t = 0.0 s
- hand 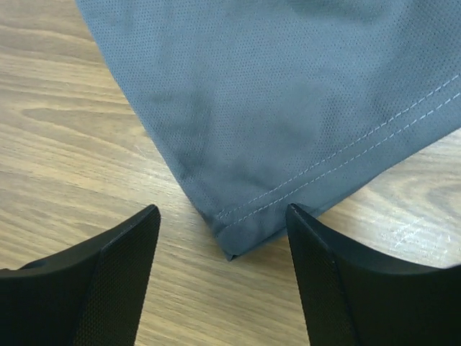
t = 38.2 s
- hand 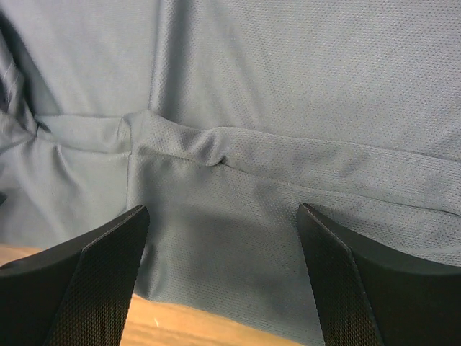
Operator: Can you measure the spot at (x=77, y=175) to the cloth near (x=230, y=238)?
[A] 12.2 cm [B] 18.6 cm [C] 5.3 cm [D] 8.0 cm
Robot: A
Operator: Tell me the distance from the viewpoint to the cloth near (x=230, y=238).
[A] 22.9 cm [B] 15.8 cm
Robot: B
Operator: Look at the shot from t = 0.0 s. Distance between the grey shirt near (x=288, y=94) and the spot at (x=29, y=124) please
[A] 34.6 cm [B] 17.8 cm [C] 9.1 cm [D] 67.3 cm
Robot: B
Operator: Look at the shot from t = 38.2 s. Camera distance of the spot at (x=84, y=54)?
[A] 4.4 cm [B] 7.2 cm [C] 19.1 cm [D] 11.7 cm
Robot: C
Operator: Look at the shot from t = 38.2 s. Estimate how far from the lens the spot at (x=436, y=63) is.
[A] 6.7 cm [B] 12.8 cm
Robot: B
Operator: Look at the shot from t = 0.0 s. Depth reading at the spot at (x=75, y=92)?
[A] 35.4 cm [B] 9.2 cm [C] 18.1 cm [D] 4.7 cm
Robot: C
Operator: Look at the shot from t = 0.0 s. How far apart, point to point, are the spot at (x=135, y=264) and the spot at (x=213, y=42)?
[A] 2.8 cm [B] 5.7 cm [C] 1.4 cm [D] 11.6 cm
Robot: D
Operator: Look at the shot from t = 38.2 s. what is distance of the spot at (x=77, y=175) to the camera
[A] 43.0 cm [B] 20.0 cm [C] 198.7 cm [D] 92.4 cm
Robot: B
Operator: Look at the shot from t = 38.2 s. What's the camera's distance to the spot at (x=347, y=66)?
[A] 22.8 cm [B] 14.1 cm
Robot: B
